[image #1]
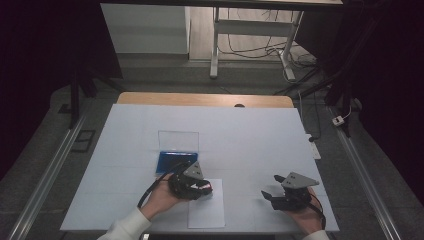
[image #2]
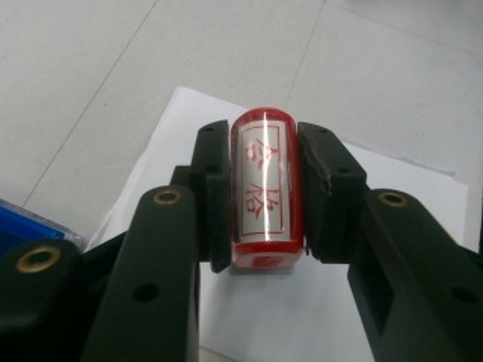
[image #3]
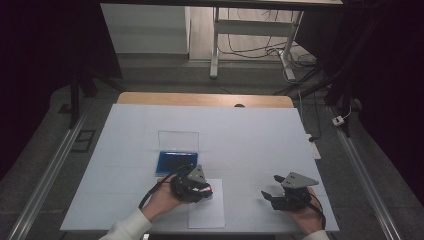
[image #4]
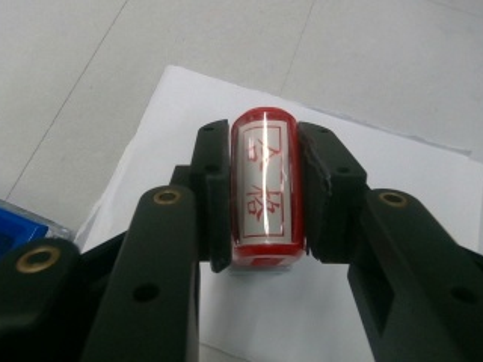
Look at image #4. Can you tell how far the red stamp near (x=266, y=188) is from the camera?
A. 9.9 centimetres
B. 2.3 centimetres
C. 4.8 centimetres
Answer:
A
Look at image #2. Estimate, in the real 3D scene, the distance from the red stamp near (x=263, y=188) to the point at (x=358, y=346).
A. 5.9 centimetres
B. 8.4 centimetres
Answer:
B
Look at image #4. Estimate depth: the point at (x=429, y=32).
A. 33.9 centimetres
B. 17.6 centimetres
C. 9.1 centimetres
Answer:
B
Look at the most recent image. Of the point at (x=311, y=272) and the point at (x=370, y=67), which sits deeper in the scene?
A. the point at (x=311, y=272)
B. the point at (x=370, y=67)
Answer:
B
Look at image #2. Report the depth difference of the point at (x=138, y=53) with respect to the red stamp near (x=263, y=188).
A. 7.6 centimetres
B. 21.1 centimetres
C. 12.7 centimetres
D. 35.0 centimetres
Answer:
A
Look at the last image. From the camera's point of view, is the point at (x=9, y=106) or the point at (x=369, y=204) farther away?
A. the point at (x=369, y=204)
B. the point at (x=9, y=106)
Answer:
B
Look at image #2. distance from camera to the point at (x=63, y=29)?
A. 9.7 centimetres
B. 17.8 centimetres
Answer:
B
